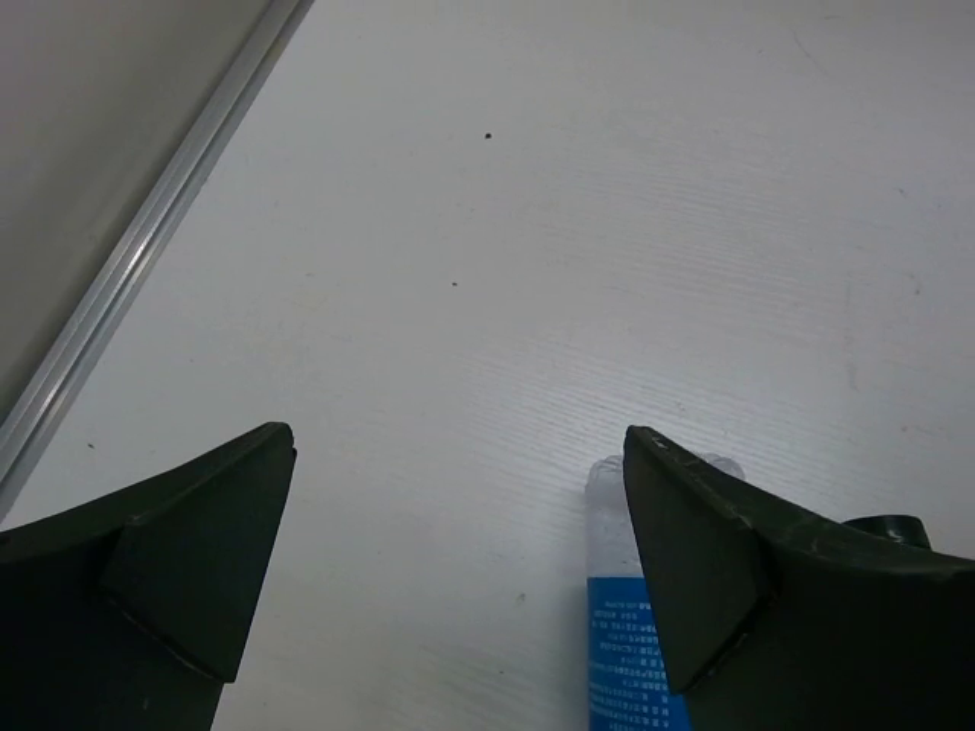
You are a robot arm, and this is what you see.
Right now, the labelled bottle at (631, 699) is 11.4 cm from the gripper tips.
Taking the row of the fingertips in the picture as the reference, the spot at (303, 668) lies below it.
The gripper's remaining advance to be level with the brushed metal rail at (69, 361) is 14.1 cm.
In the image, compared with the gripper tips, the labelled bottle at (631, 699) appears lower.
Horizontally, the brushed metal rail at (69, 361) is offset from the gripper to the left.
